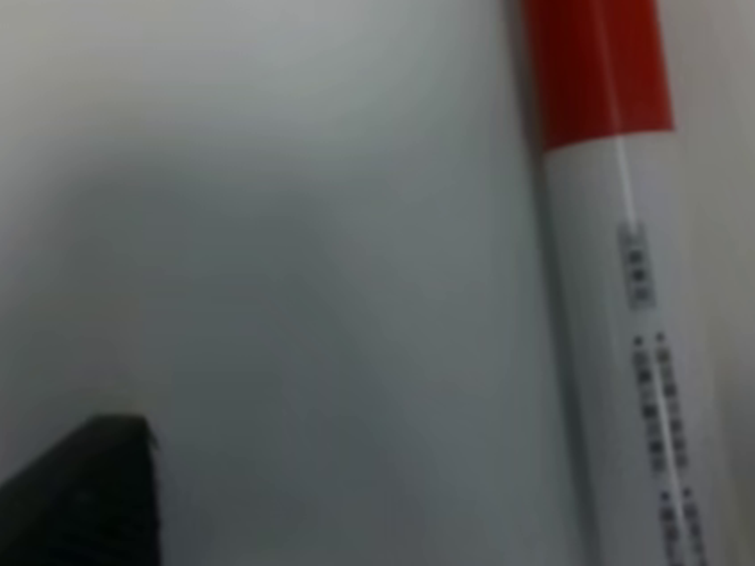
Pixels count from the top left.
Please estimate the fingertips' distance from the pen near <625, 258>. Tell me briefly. The Euclidean distance from the gripper fingertips to the pen near <625, 258> is 2.9 cm.
